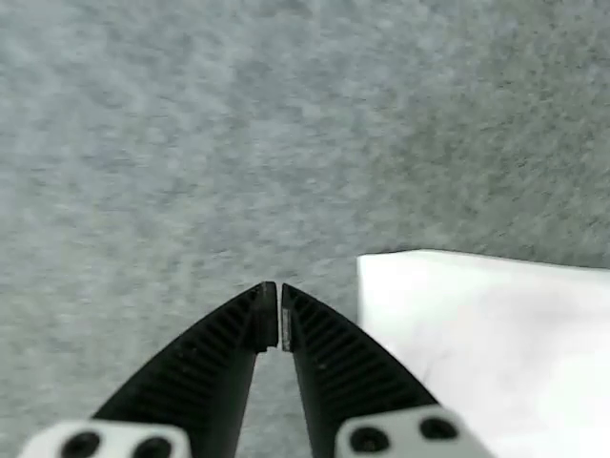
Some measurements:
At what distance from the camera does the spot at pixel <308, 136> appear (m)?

0.201

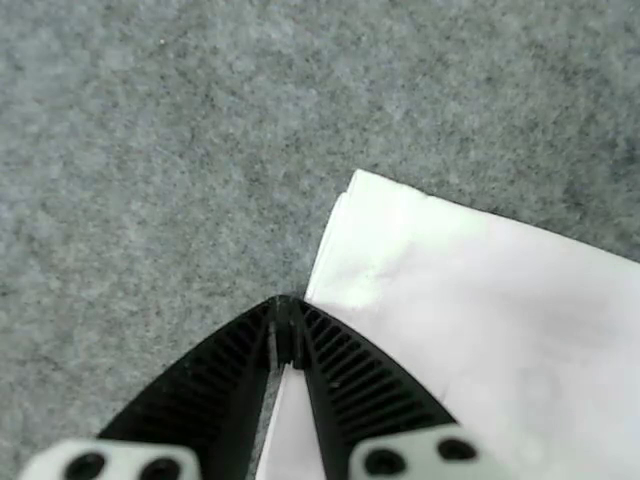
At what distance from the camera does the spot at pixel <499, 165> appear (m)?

0.120

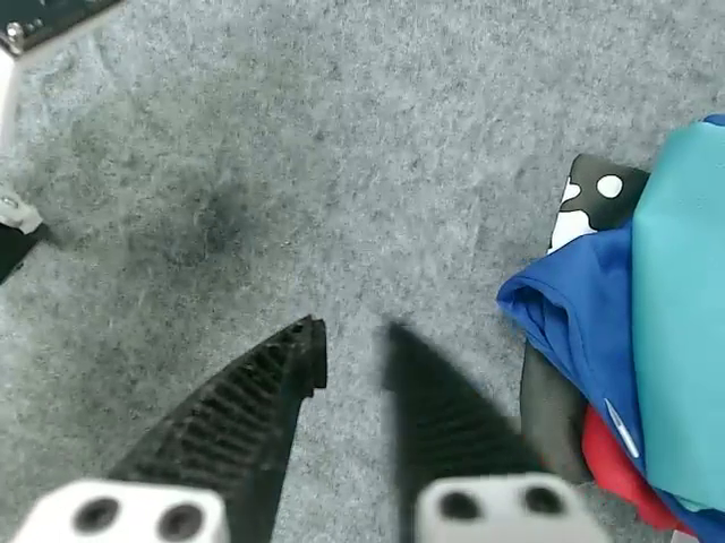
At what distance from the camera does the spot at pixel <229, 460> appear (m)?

0.087

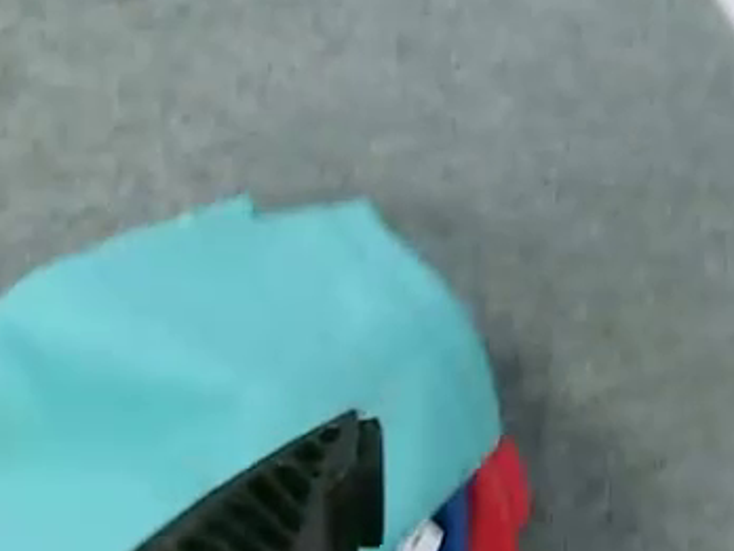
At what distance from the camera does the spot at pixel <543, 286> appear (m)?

0.410

